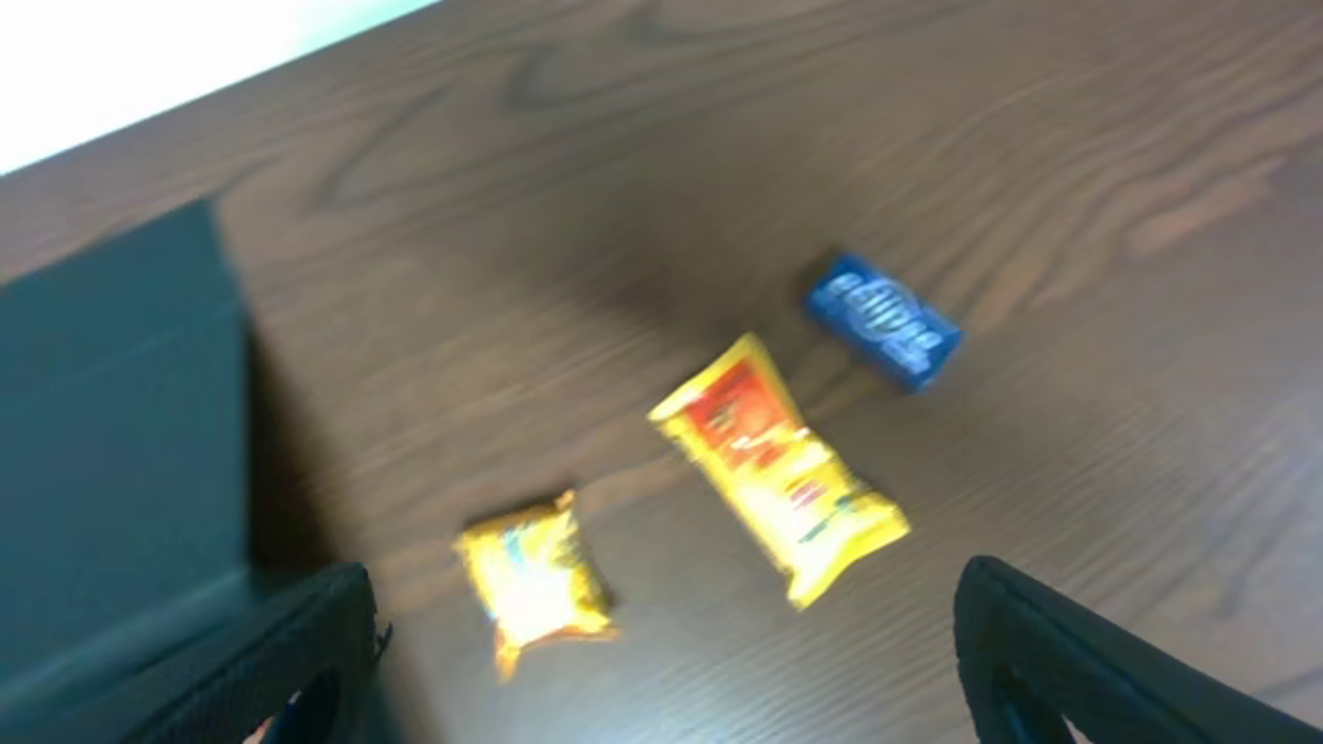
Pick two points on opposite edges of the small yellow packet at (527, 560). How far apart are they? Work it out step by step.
Actual span ~ 6.2 cm
Endpoints: (511, 514), (554, 636)
Apparent span = sqrt((554 - 511)**2 + (636 - 514)**2) = 129 px
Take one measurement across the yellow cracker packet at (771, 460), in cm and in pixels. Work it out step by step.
Actual span ~ 11.9 cm
Endpoints: (703, 372), (850, 561)
Apparent span = sqrt((850 - 703)**2 + (561 - 372)**2) = 239 px
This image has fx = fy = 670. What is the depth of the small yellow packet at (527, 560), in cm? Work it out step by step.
Distance from the camera = focal length * actual span / apparent span = 670 * 6.2 / 129 = 32.2 cm
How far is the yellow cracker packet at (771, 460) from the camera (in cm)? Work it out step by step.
Distance from the camera = focal length * actual span / apparent span = 670 * 11.9 / 239 = 33.4 cm
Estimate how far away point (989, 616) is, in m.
0.084
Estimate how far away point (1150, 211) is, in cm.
39.0
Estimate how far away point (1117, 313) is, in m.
0.375
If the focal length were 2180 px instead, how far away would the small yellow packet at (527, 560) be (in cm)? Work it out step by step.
Distance from the camera = focal length * actual span / apparent span = 2180 * 6.2 / 129 = 104.8 cm
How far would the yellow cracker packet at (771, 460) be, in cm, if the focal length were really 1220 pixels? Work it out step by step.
Distance from the camera = focal length * actual span / apparent span = 1220 * 11.9 / 239 = 60.7 cm
